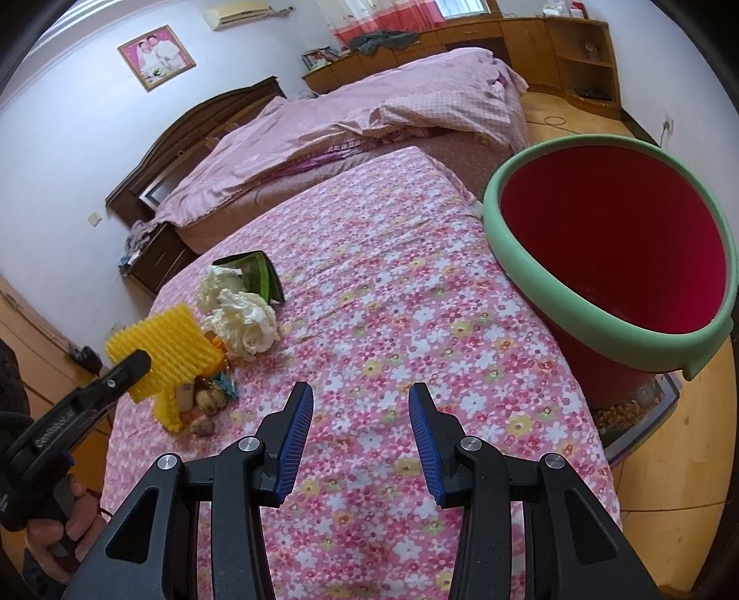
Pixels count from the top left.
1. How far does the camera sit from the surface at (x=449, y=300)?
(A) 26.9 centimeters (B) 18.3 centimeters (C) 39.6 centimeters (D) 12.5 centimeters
B
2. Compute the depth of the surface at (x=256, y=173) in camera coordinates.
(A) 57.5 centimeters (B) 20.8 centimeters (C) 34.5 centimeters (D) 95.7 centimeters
D
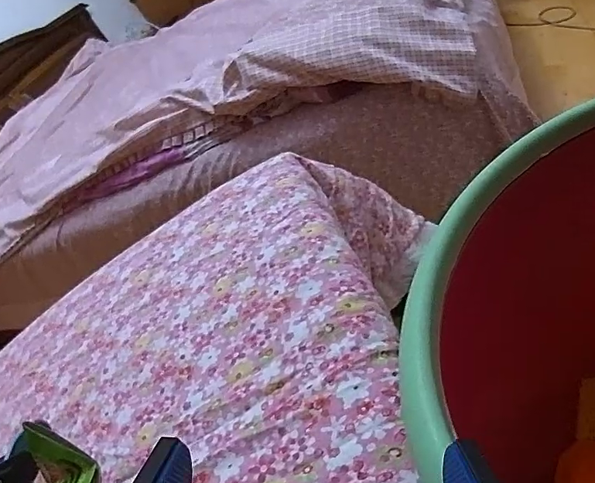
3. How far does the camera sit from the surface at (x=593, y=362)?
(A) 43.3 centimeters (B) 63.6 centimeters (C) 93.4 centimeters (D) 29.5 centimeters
D
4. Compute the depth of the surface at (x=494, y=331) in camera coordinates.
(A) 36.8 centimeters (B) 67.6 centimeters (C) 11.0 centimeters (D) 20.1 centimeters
D
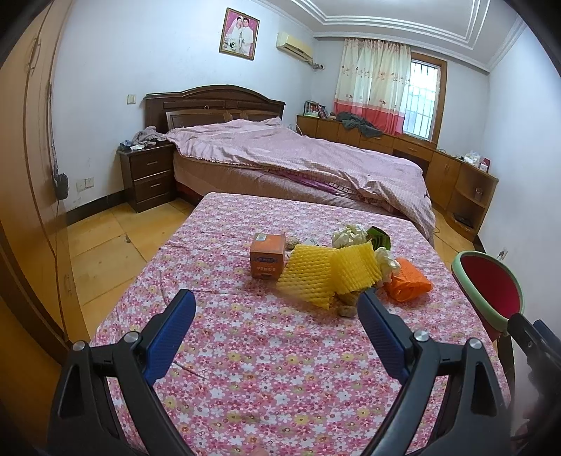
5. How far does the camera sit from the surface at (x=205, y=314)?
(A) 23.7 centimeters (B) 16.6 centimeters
A
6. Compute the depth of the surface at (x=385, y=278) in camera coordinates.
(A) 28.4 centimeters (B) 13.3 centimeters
A
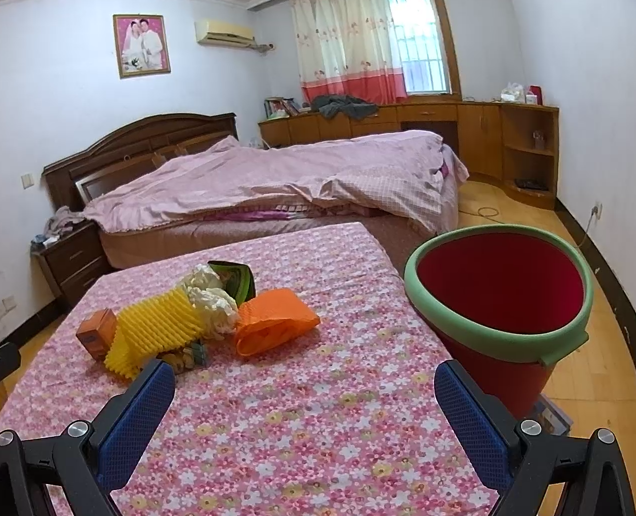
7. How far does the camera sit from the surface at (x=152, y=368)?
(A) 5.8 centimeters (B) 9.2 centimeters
B
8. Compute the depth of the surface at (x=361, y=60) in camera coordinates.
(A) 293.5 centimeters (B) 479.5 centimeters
A
